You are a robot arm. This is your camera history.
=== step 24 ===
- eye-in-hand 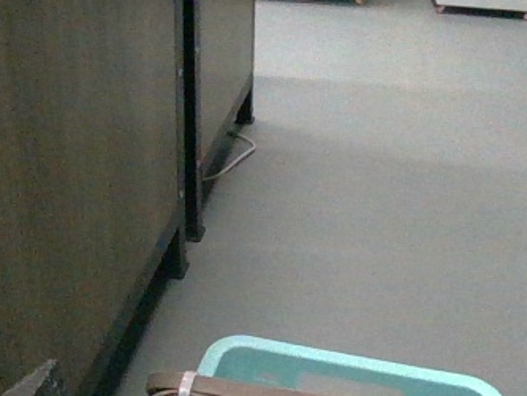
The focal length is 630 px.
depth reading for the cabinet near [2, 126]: 0.45 meters
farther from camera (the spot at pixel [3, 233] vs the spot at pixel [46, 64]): the spot at pixel [46, 64]
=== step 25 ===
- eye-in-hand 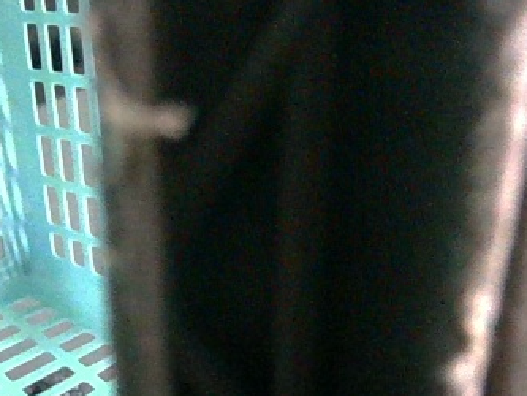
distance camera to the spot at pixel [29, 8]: 0.29 meters
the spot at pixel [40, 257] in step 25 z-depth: 0.34 meters
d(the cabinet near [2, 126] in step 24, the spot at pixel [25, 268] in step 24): 0.12 meters
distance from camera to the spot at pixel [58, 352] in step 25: 0.30 meters
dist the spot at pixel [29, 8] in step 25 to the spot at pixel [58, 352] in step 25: 0.16 meters
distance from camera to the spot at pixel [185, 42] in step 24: 0.98 meters
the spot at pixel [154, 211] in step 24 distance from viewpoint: 0.88 meters
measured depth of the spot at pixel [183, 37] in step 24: 0.97 meters
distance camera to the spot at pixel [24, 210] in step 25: 0.33 meters
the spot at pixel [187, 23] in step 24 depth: 0.98 meters
